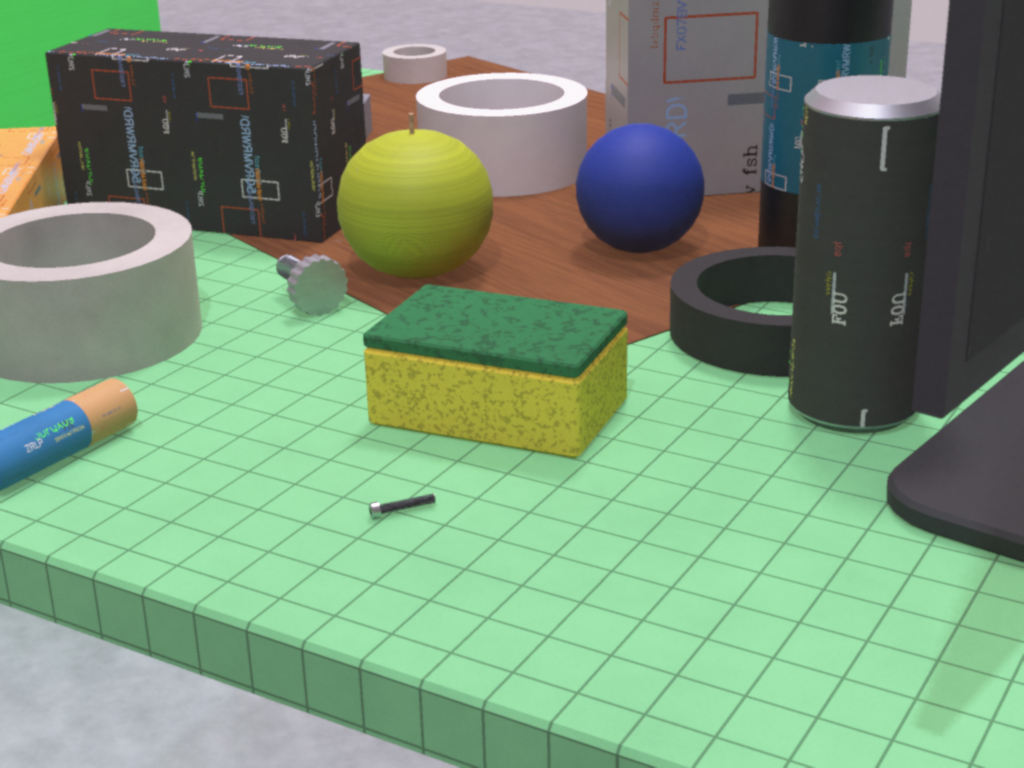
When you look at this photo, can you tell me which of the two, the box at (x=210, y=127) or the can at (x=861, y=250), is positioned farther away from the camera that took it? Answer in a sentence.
Looking at the box at (x=210, y=127) and the can at (x=861, y=250), the one further back is the box.

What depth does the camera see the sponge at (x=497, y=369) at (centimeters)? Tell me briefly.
The sponge at (x=497, y=369) is at a depth of 61 centimeters.

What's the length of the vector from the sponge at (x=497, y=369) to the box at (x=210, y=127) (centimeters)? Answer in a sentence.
The sponge at (x=497, y=369) and the box at (x=210, y=127) sit about 31 centimeters from each other.

